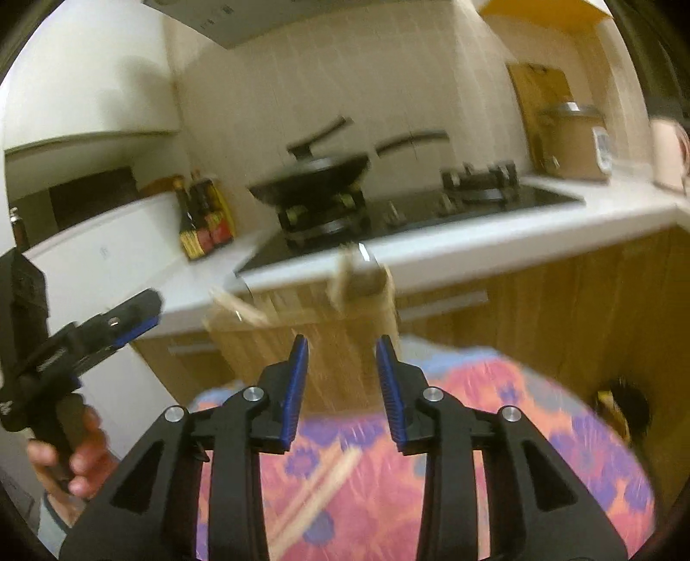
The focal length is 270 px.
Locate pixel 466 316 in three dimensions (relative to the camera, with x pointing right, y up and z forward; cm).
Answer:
(20.0, -5.8, 39.4)

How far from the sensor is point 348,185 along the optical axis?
0.574 meters

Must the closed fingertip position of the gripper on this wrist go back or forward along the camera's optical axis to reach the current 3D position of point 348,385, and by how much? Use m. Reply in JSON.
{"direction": "forward", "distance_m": 0.115}

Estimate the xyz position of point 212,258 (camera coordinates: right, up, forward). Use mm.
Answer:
(-385, 66, 713)

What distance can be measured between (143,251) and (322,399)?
667 mm

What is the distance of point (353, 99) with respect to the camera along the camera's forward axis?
73.9 cm

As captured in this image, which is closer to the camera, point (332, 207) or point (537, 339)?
point (537, 339)

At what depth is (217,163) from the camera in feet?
2.802

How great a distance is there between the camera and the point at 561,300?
375mm

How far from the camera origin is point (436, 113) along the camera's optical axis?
0.735 meters

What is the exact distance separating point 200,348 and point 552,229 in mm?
651

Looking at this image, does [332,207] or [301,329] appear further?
[332,207]

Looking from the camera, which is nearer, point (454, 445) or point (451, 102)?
point (454, 445)

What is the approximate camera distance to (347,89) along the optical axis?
0.725 meters

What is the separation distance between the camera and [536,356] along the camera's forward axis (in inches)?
17.18

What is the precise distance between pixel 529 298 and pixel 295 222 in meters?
0.567

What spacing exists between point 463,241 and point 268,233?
0.642 meters

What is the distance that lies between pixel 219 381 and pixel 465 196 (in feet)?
2.280

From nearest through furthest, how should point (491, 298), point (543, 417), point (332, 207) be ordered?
point (543, 417) < point (491, 298) < point (332, 207)

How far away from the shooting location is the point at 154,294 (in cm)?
14.2

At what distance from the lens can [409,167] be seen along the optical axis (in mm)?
830

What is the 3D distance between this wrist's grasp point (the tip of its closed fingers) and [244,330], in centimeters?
13.0

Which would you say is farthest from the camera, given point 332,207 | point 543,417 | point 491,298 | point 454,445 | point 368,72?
point 368,72

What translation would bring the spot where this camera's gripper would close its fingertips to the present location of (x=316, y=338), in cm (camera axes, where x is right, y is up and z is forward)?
(-2.4, -1.2, 8.8)

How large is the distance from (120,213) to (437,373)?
0.800 metres

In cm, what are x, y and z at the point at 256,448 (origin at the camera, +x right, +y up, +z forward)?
(-2.4, -4.7, 6.1)

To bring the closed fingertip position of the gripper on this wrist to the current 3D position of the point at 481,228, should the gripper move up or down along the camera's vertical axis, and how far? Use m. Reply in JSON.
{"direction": "up", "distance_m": 0.119}
